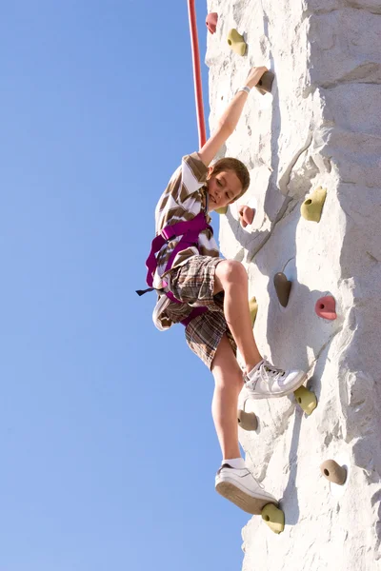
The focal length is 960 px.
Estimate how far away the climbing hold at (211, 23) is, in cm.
443.0
